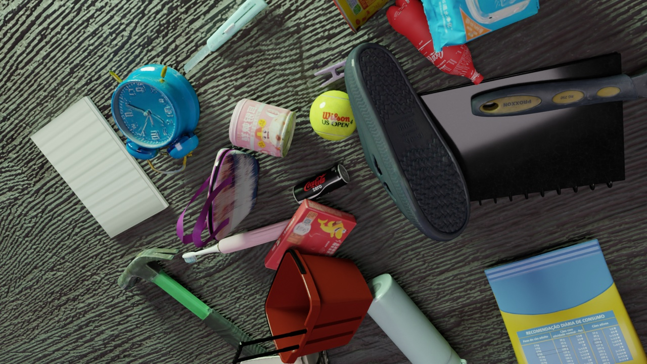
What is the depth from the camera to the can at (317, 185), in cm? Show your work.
Edges: (294, 197), (347, 171)
Physical size across the view ≈ 8.7 cm
Apparent size = sqrt((347 - 294)^2 + (197 - 171)^2) = 59 px
Focal length ≈ 460 px
Depth = focal length * physical size / apparent size = 460 * 8.7 / 59 = 67.8 cm
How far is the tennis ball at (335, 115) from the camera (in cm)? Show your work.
Edges: (332, 90), (332, 141)
Physical size across the view ≈ 6.7 cm
Apparent size = 141 - 90 = 51 px
Depth = focal length * physical size / apparent size = 460 * 6.7 / 51 = 60.4 cm
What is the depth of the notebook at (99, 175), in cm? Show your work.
Edges: (58, 115), (139, 223)
Physical size across the view ≈ 22.1 cm
Apparent size = sqrt((139 - 58)^2 + (223 - 115)^2) = 135 px
Depth = focal length * physical size / apparent size = 460 * 22.1 / 135 = 75.3 cm
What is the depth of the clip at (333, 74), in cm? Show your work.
Edges: (315, 75), (345, 59)
Physical size across the view ≈ 4.6 cm
Apparent size = sqrt((345 - 315)^2 + (75 - 59)^2) = 34 px
Depth = focal length * physical size / apparent size = 460 * 4.6 / 34 = 62.2 cm
